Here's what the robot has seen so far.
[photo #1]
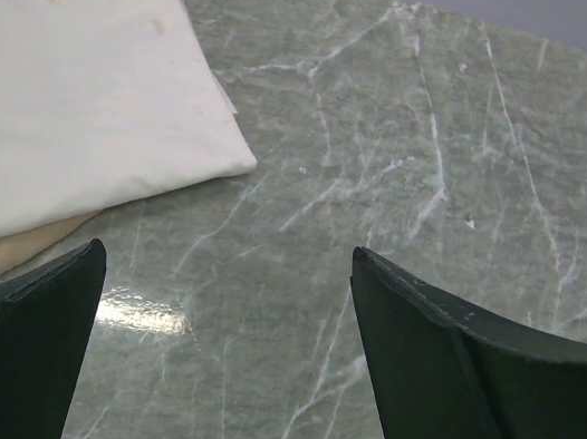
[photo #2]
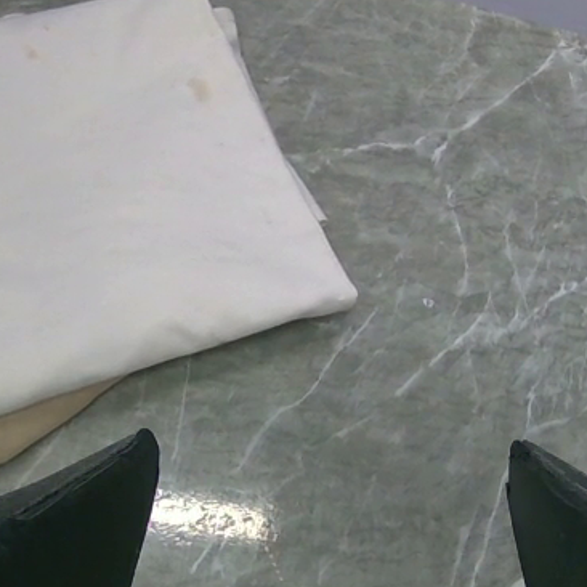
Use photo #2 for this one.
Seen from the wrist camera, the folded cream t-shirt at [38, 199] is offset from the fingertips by 15.8 cm to the left.
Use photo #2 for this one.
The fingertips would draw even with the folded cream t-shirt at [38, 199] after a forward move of 18.9 cm.
